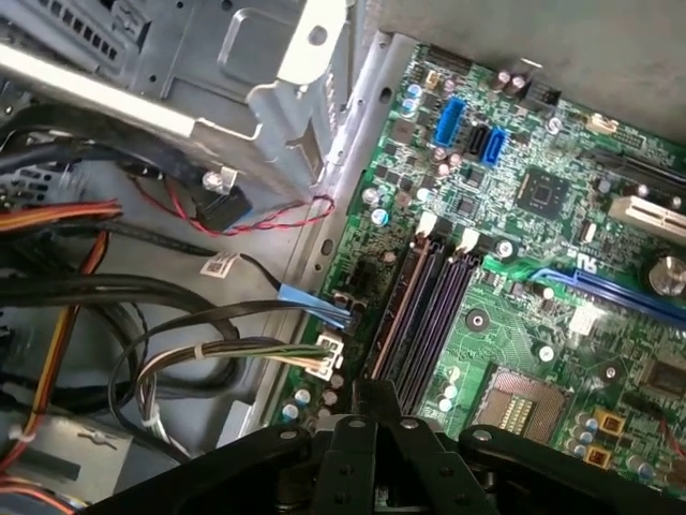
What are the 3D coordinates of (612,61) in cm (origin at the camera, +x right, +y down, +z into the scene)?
(11.2, -8.3, 17.4)

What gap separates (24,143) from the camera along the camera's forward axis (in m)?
0.127

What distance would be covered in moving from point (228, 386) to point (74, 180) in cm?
13.8

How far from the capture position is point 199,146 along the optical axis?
119 mm

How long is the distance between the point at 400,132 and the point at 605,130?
10.1cm

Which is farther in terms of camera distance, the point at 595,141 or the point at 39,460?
the point at 595,141

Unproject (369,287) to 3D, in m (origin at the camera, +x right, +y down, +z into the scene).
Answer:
(0.013, 0.012, 0.213)

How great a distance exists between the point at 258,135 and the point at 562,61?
16.5cm

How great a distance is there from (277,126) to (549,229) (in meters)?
0.171

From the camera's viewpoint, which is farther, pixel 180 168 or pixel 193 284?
pixel 193 284

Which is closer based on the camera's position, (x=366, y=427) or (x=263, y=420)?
(x=366, y=427)

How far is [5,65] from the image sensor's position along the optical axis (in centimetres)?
8.1

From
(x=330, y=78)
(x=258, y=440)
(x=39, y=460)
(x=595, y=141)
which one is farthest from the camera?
(x=595, y=141)

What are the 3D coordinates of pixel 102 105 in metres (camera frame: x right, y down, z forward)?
(-0.048, -0.031, 0.083)

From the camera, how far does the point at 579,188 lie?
212mm

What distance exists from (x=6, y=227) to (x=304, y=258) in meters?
0.127

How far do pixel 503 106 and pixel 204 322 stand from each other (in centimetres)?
17.5

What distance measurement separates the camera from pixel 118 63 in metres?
0.202

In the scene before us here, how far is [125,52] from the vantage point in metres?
0.206

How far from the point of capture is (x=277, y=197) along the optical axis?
22.4 cm

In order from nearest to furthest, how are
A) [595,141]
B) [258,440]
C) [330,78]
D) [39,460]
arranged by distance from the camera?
[258,440], [330,78], [39,460], [595,141]

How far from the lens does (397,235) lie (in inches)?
8.40

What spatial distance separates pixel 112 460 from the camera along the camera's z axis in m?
0.174
